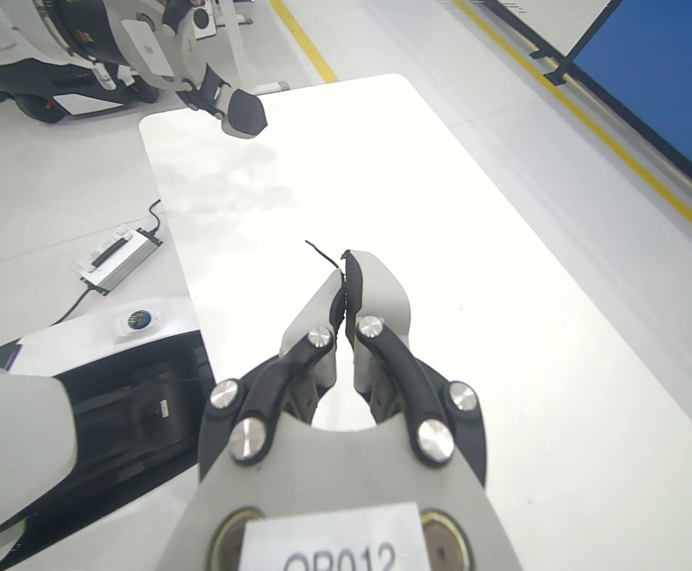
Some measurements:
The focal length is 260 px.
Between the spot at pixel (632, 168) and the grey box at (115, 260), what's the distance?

272.9 cm

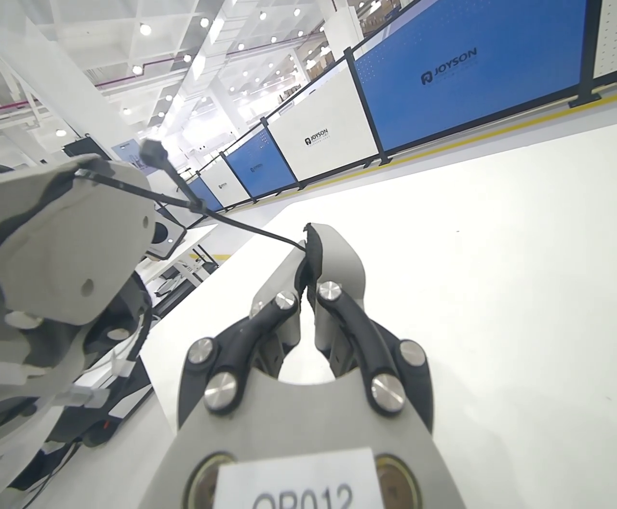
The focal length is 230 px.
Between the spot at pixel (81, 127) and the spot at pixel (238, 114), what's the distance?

362.7 cm

